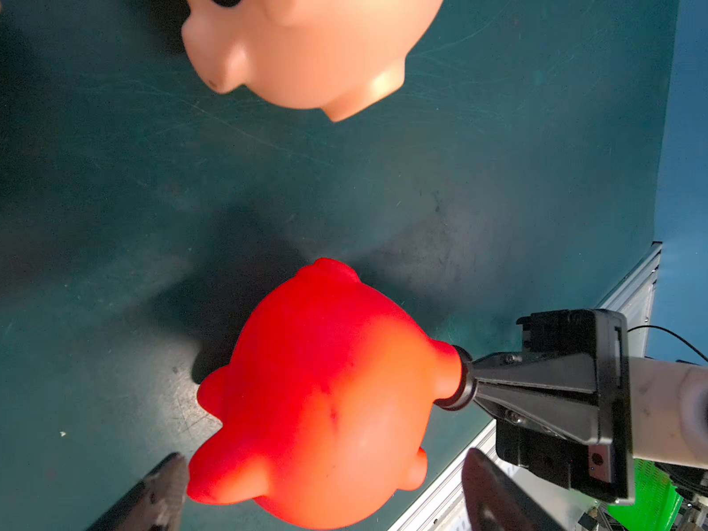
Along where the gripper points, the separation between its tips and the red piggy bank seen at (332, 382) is 0.02 m.
